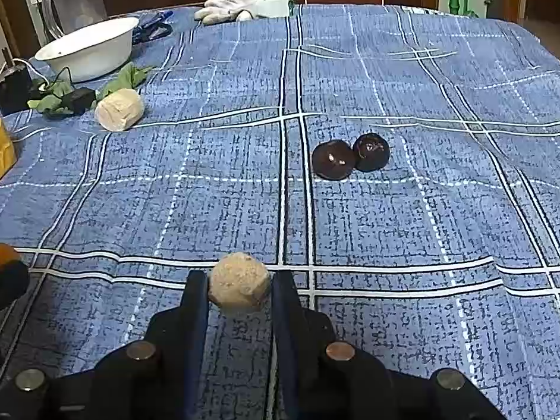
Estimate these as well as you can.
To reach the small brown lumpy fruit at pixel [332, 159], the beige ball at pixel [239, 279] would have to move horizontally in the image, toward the right.
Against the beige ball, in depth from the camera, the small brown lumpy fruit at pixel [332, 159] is farther.
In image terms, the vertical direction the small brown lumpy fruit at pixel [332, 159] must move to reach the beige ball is down.
